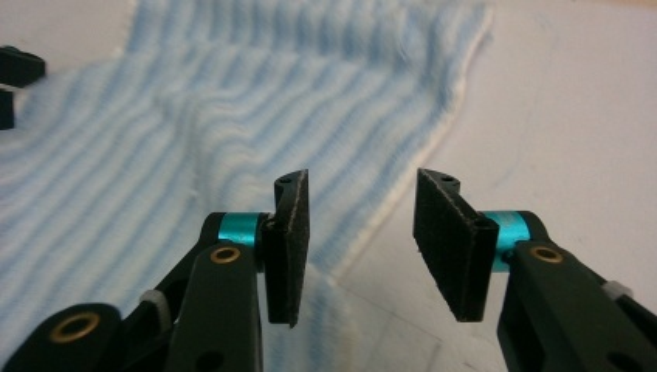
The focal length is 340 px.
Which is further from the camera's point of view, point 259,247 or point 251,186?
point 251,186

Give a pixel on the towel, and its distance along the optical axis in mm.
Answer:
(192, 163), 191 mm

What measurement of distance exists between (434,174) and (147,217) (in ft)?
0.481

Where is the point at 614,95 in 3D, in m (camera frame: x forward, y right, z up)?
(0.185, 0.158, 0.050)

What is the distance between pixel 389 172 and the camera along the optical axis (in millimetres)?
172

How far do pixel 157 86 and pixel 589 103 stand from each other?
270mm

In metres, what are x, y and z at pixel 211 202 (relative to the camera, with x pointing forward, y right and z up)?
(0.174, -0.060, -0.009)

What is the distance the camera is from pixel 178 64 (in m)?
0.248

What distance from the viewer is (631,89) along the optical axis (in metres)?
0.186

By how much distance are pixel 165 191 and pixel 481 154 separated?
168 mm

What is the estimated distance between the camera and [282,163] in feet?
0.602

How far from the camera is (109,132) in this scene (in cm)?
21.4

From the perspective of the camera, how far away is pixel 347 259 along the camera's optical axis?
0.489 feet

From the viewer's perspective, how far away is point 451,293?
80 mm

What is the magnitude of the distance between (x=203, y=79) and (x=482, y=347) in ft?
0.738

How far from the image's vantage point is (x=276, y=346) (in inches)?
5.19

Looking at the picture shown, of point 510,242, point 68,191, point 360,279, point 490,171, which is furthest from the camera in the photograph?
point 68,191

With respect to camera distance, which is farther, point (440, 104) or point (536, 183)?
point (440, 104)
